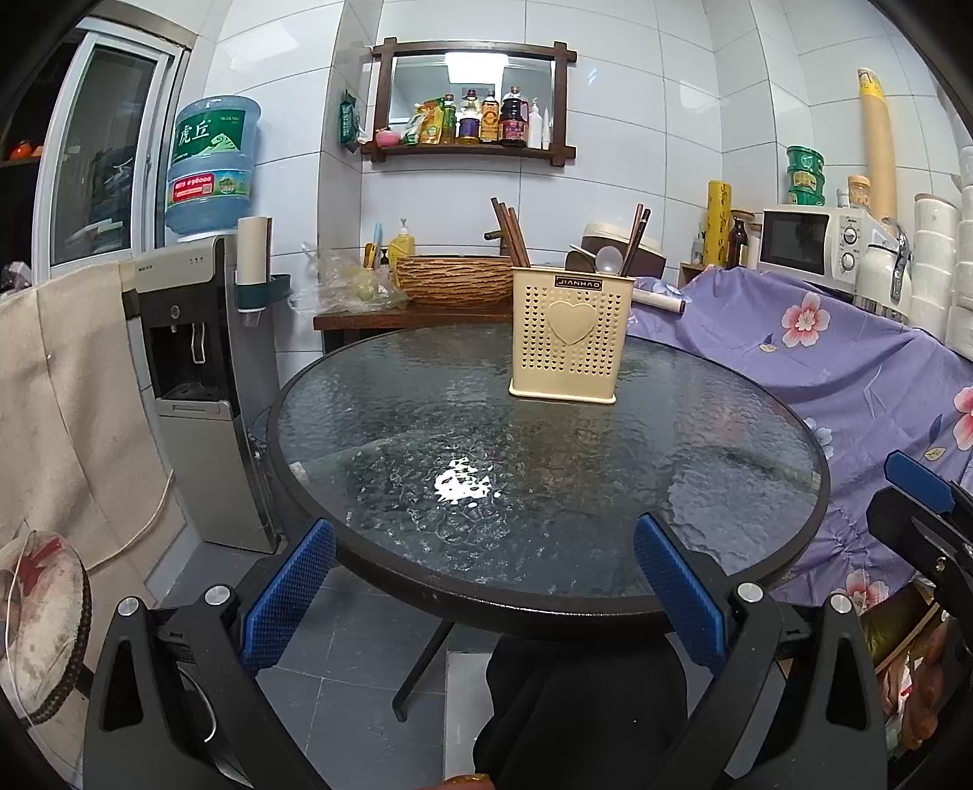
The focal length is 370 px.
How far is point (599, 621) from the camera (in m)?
0.175
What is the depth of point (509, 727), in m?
0.219
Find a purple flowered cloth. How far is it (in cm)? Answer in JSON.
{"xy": [761, 316], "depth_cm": 83.3}
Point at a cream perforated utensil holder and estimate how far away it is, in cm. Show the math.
Pixel: (569, 319)
Opposite edges: (513, 330), (624, 340)
Size in pixels = sqrt((624 - 513)^2 + (340 - 330)^2) = 111 px
Physical size ≈ 13.1 cm
Depth = focal length * physical size / size in pixels = 370 * 13.1 / 111 = 43.7 cm
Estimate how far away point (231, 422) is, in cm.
79.4
